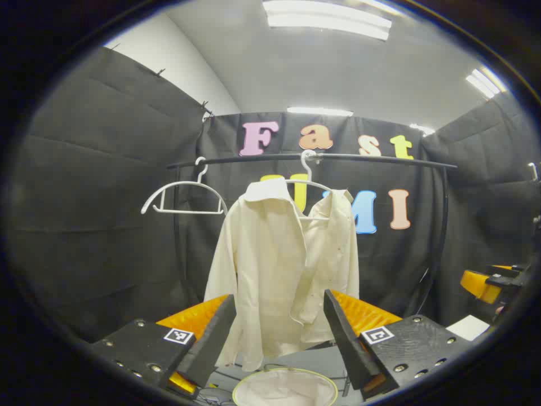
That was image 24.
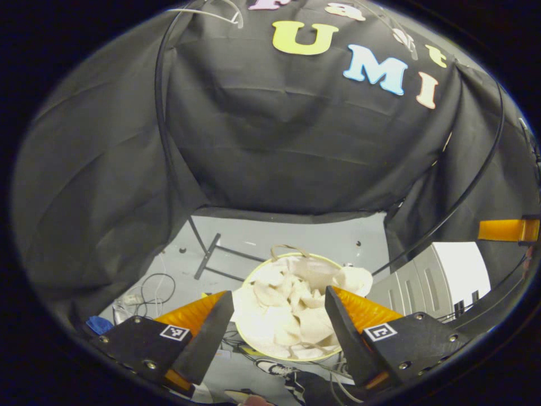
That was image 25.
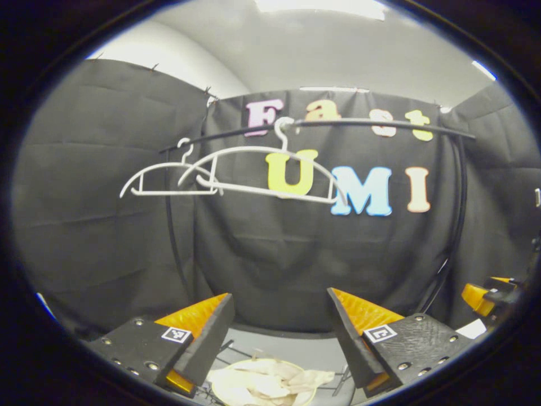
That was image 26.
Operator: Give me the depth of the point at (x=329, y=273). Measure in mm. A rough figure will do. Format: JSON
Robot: {"result_mm": 944}
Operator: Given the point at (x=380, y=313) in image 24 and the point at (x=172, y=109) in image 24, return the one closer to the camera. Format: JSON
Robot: {"result": "point at (x=380, y=313) in image 24"}
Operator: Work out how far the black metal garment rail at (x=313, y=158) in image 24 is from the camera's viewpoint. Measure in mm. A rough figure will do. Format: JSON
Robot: {"result_mm": 444}
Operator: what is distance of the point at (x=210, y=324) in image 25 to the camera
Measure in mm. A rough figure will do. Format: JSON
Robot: {"result_mm": 83}
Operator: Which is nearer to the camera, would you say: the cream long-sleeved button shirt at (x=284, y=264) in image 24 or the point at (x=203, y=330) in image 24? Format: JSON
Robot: {"result": "point at (x=203, y=330) in image 24"}
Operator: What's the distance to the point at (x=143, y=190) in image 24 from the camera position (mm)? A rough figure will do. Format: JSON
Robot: {"result_mm": 838}
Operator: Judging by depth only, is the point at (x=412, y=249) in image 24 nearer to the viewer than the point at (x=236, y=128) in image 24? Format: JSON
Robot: {"result": true}
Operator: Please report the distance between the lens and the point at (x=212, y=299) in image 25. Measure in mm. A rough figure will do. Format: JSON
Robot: {"result_mm": 116}
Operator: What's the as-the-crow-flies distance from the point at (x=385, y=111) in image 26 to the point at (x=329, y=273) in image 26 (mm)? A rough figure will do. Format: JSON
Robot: {"result_mm": 1211}
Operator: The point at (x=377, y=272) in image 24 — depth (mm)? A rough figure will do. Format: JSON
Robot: {"result_mm": 840}
